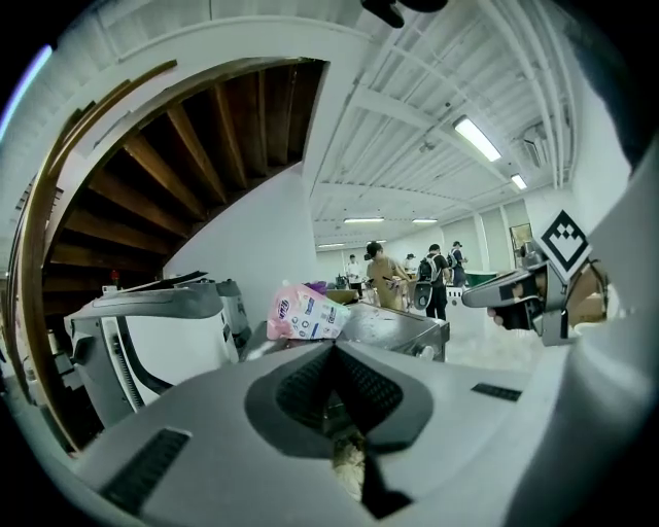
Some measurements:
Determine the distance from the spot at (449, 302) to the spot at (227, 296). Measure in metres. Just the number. 3.36
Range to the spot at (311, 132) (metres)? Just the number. 1.17
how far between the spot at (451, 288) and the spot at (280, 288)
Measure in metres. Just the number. 3.08
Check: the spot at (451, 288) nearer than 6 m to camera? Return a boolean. True
